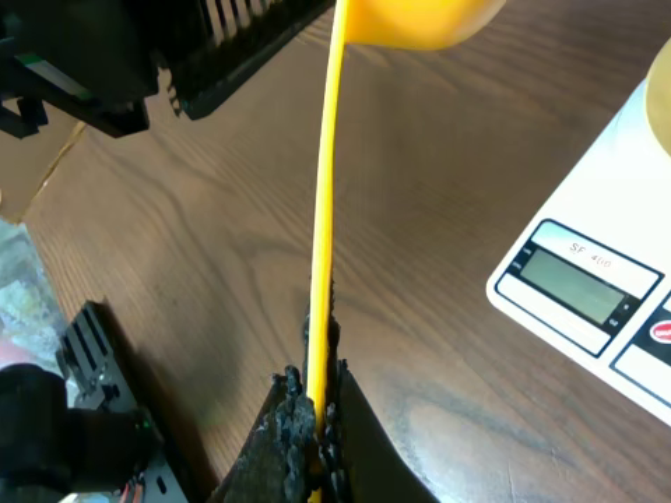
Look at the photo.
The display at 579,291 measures 2.1 centimetres across.
